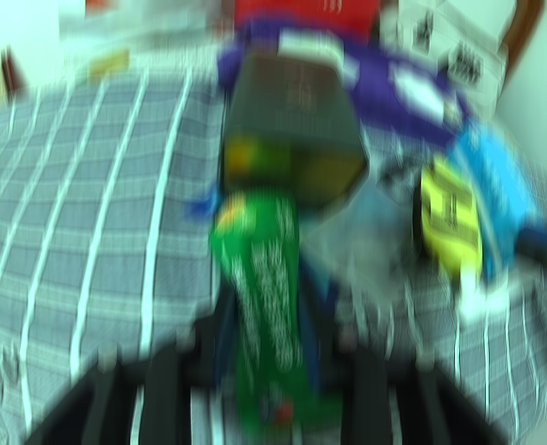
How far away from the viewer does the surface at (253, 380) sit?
10.3 cm
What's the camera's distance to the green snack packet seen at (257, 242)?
12.7 cm
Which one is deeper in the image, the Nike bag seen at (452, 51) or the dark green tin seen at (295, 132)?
the Nike bag
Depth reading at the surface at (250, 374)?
10.4 cm
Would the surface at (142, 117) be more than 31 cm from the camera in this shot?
no
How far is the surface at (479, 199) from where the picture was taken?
19.7 cm
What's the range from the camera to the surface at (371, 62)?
33.6 cm
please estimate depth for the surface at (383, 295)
15.2 cm
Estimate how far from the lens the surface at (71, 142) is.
16.7 cm
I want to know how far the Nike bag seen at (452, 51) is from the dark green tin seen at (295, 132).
45.0 cm
